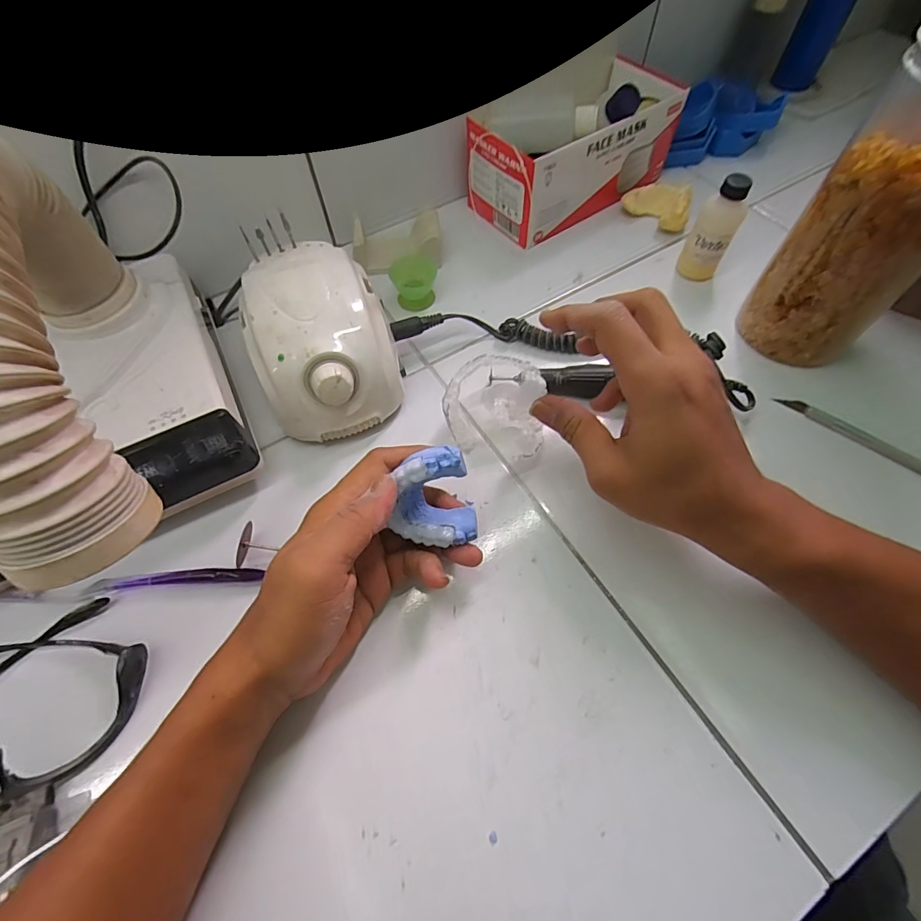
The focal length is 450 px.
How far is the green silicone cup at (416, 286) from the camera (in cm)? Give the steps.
Edges: (413, 253), (413, 312)
Physical span ≈ 5.6 cm
Span in pixels = 312 − 253 = 59 px
Depth = focal length × physical span / span in pixels = 450 × 5.6 / 59 = 42.7 cm
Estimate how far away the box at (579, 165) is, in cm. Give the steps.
Edges: (466, 180), (689, 91)
Physical span ≈ 25.0 cm
Span in pixels = √((689 − 466)² + (180 − 91)²) = 240 px
Depth = focal length × physical span / span in pixels = 450 × 25.0 / 240 = 46.9 cm
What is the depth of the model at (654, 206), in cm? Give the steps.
Edges: (621, 204), (691, 204)
Physical span ≈ 7.3 cm
Span in pixels = 691 − 621 = 70 px
Depth = focal length × physical span / span in pixels = 450 × 7.3 / 70 = 46.9 cm
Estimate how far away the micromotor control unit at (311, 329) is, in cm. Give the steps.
Edges: (285, 247), (357, 434)
Physical span ≈ 15.7 cm
Span in pixels = √((357 − 285)² + (434 − 247)²) = 200 px
Depth = focal length × physical span / span in pixels = 450 × 15.7 / 200 = 35.3 cm
